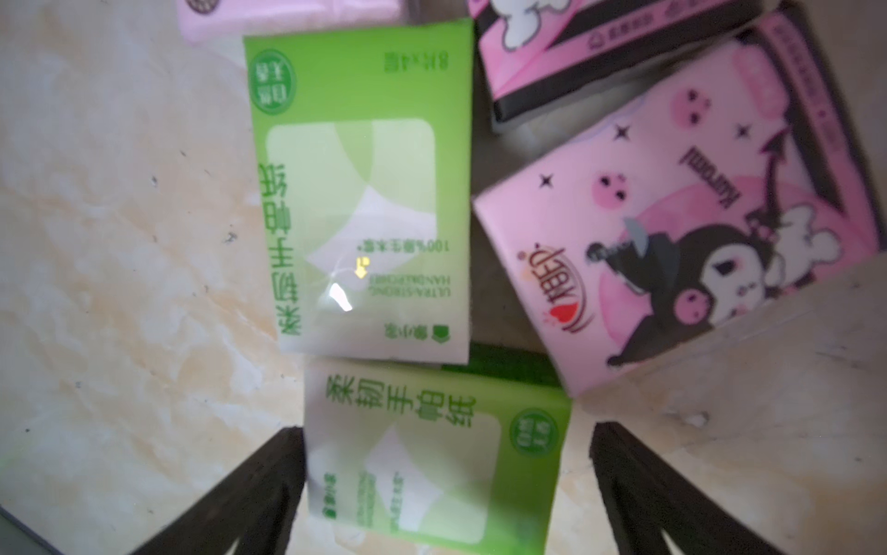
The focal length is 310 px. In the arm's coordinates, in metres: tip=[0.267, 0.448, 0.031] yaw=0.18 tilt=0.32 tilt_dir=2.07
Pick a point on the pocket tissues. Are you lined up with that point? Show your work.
Pocket tissues: at (364, 193)
Where the gripper would land: (446, 451)
Error right in the picture ≈ -0.018 m
Error up in the picture ≈ 0.070 m
Picture right, in the arm's axes = (cos(yaw), sin(yaw)) = (cos(0.18), sin(0.18)) = (0.984, 0.179)
Picture up, in the arm's axes = (-sin(yaw), cos(yaw)) = (-0.179, 0.984)
Move = error right * picture right + error up * picture up = -0.018 * (0.984, 0.179) + 0.070 * (-0.179, 0.984) = (-0.030, 0.066) m
New position = tip + move = (0.267, 0.448) + (-0.030, 0.066) = (0.237, 0.514) m
Distance to move = sqrt((-0.030)^2 + 0.066^2) = 0.072 m
Lined up (within 0.02 m)? 0.072 >= 0.02, so no
